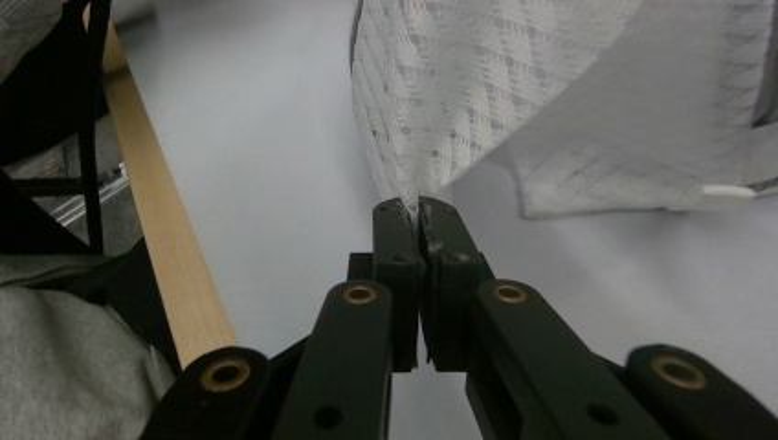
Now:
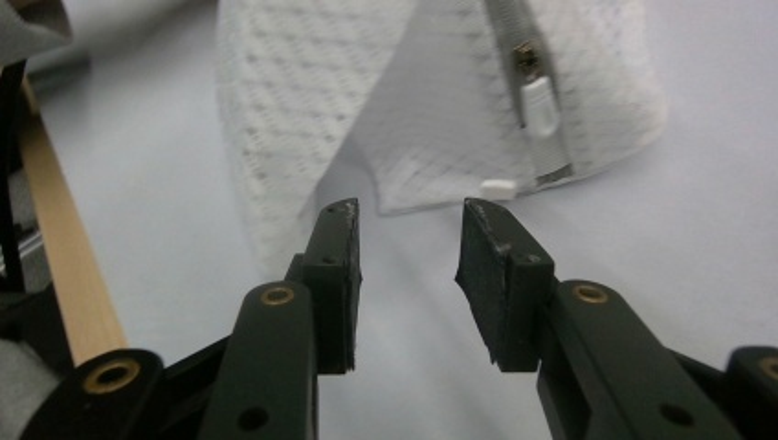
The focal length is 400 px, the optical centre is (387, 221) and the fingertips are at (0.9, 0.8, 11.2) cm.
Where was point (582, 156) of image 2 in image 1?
out of view
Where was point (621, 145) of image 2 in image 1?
out of view
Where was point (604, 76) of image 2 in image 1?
out of view
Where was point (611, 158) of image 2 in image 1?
out of view
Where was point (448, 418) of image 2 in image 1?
out of view
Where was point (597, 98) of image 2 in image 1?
out of view
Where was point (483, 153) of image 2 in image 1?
[677, 155]
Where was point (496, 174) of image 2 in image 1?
[689, 180]
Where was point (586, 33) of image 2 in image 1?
out of view
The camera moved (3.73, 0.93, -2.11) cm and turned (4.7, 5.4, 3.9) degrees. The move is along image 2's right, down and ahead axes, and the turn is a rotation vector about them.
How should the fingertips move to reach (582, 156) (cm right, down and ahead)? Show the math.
Match in image 1: out of view, so can't triangulate
Estimated depth ≈ 14.8 cm
Right of the camera = (x − centre x) × depth / focal length = (582 − 387) × 14.8 / 400 = 7.2 cm
Down from the camera = (y − centre y) × depth / focal length = (156 − 221) × 14.8 / 400 = -2.4 cm
From the fingertips = (right, down, depth) − fingertips = (7.2, -2.4, 14.8) − (0.9, 0.8, 11.2) = (6.3, -3.2, 3.6) cm
Is that point where the fingertips would close? no
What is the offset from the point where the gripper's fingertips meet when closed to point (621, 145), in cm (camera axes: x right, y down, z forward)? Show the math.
Match in image 1: out of view, so can't triangulate
Estimated depth ≈ 14.1 cm
Right of the camera = (x − centre x) × depth / focal length = (621 − 387) × 14.1 / 400 = 8.2 cm
Down from the camera = (y − centre y) × depth / focal length = (145 − 221) × 14.1 / 400 = -2.7 cm
From the fingertips = (right, down, depth) − fingertips = (8.2, -2.7, 14.1) − (0.9, 0.8, 11.2) = (7.3, -3.5, 2.9) cm
Is that point where the fingertips would close? no
